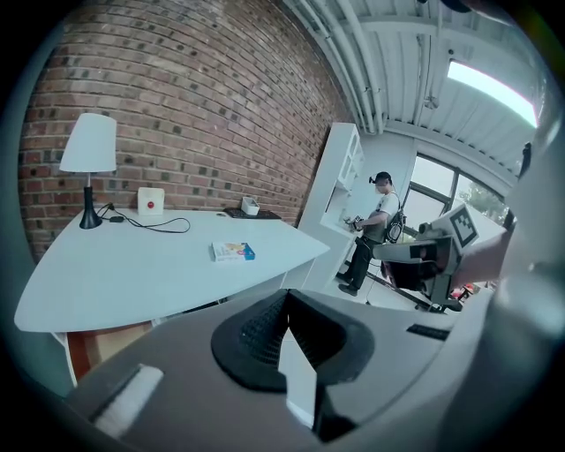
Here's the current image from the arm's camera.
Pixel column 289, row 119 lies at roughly 0.9 m from the camera.
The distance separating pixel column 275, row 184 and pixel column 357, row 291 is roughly 1.7 m.
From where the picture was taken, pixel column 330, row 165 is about 1.3 m away.
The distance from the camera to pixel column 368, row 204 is 2.1 m.
